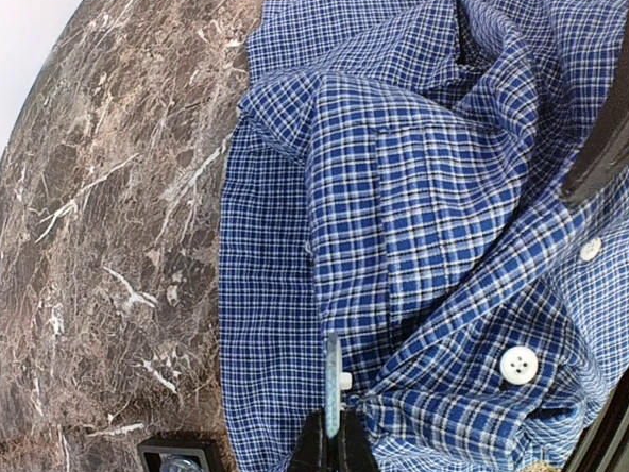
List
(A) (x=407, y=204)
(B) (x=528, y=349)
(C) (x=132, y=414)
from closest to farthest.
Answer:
(B) (x=528, y=349) < (A) (x=407, y=204) < (C) (x=132, y=414)

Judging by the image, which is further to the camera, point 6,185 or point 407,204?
point 6,185

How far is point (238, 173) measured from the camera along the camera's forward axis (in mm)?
268

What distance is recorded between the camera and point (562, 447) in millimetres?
93

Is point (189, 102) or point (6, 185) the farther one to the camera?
point (6, 185)

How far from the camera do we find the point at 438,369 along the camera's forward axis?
103mm

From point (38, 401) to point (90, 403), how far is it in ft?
0.325

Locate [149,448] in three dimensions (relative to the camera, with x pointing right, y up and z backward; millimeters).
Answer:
(-132, -169, -237)

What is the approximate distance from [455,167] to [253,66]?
8.27 inches

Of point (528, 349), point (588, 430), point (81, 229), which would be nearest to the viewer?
point (528, 349)

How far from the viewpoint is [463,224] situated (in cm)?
11.2

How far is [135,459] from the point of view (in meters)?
0.260

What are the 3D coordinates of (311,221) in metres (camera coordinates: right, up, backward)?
(-0.001, 0.006, -0.141)

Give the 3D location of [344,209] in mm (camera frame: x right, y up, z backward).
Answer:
(11, 10, -134)

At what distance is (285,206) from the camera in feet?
0.839

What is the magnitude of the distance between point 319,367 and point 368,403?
0.461ft

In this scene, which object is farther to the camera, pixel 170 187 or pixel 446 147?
pixel 170 187

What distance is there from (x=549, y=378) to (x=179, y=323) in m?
0.252

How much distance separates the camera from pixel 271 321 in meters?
0.241

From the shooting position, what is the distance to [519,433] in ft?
0.281

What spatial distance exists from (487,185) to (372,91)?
0.212ft

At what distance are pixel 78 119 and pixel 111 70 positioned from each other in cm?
6.5

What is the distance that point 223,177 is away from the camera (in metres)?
0.274
